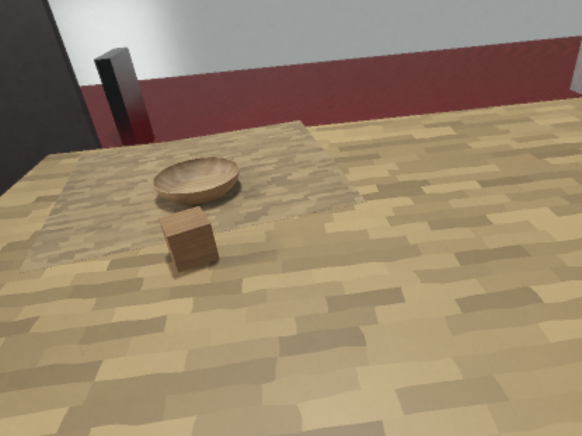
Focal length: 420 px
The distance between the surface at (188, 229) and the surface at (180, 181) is 196mm.
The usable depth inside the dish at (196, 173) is 21mm.
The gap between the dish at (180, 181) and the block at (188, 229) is 67mm.
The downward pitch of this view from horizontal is 30°.
